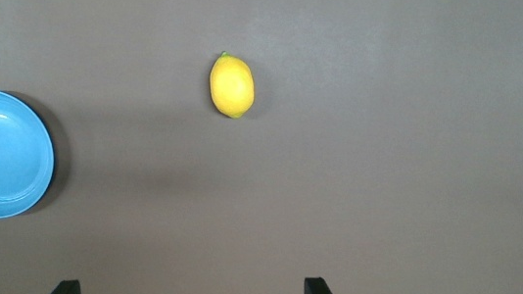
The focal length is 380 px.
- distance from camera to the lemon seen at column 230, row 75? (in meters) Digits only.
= 0.514
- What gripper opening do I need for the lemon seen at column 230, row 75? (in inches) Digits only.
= 2.3
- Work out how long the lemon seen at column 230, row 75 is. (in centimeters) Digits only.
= 9.0
